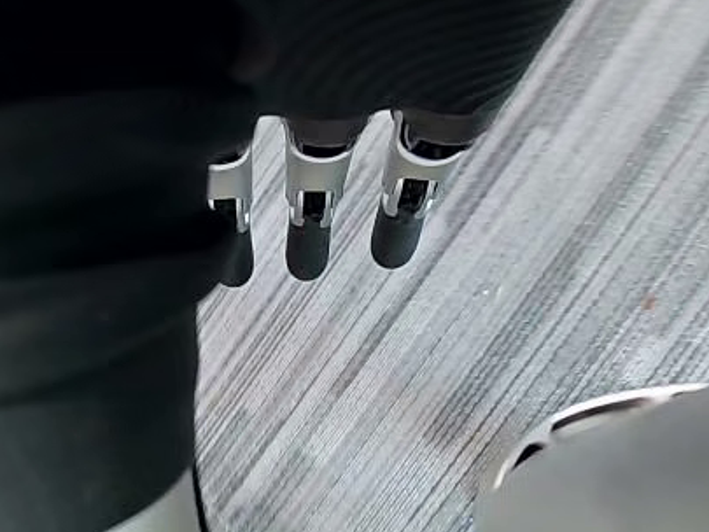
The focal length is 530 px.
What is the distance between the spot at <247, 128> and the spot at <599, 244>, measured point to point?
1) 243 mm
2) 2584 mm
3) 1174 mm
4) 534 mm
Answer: 4
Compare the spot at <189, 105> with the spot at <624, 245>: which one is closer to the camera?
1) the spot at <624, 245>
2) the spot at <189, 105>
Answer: 2
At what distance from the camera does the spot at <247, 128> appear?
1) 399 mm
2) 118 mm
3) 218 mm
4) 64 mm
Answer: 4
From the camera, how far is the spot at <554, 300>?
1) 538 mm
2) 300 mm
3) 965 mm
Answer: 1
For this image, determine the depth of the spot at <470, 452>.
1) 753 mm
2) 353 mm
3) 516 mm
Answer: 3
